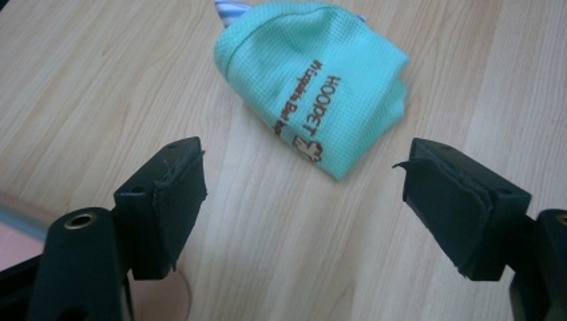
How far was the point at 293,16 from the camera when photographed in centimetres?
18.3

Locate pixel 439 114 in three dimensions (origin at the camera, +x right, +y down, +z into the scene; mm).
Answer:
(111, -33, 206)

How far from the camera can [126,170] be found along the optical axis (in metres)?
0.239

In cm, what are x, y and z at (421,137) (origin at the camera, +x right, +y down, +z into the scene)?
(9.7, -1.7, 20.3)

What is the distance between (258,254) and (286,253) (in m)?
0.019

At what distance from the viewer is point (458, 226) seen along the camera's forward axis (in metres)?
0.078

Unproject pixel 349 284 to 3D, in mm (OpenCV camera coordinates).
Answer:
(42, 78, 182)

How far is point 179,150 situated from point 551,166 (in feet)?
0.729

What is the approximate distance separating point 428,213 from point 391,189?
0.107 metres

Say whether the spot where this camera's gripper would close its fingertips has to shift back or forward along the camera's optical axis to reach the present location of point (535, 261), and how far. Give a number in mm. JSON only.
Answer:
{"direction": "back", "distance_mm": 47}

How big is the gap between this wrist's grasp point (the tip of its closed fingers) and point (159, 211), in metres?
0.058

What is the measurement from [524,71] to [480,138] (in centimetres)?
6.2

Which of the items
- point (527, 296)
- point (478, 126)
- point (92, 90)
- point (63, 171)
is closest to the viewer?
point (527, 296)

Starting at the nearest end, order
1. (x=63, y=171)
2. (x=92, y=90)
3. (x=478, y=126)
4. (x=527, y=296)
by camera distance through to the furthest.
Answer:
(x=527, y=296) < (x=478, y=126) < (x=63, y=171) < (x=92, y=90)

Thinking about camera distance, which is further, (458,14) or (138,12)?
(138,12)

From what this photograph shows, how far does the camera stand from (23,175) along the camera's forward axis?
0.258 metres

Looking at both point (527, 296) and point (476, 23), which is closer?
point (527, 296)

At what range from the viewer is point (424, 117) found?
207mm

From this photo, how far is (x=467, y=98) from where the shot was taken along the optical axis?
0.676 feet

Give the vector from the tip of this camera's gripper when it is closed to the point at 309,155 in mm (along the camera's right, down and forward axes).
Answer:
(8, -5, 88)

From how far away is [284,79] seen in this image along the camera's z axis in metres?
0.188

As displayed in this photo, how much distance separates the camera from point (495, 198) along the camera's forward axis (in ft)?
0.222

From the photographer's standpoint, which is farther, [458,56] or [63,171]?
[63,171]

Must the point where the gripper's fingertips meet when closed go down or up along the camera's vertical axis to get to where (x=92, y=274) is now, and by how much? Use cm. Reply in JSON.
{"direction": "down", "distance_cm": 2.0}

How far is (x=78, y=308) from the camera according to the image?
4.9 cm

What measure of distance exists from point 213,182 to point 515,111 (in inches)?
8.63
